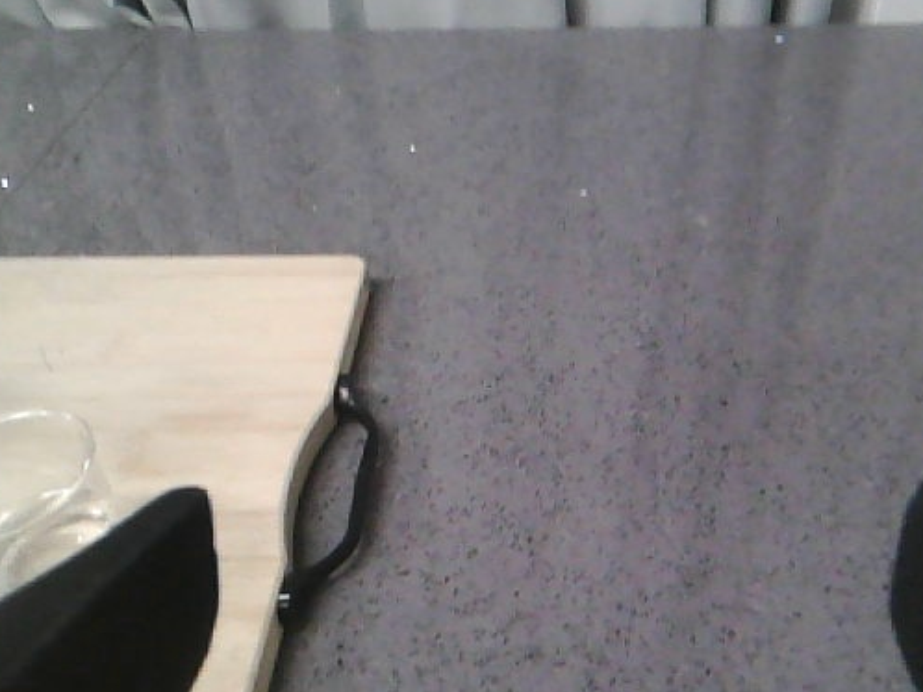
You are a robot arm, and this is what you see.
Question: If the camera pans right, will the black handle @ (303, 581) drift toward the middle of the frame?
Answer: no

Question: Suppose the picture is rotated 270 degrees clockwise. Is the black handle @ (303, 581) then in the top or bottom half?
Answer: bottom

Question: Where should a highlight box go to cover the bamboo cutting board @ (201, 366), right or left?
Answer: left

